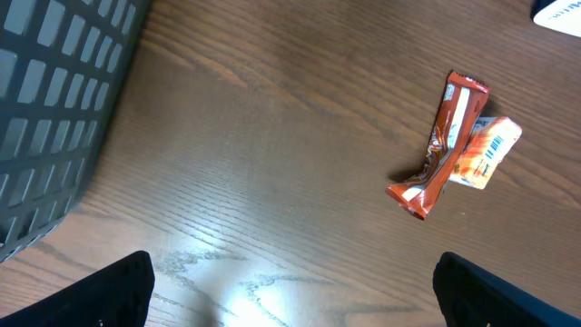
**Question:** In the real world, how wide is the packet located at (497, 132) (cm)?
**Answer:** 4 centimetres.

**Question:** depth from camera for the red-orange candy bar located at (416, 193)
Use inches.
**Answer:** 12 inches.

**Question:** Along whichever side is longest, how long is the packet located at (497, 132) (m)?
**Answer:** 0.08 metres.

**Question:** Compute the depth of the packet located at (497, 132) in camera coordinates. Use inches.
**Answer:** 12 inches.

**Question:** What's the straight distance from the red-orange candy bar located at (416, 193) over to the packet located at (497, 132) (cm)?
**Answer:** 10 centimetres.

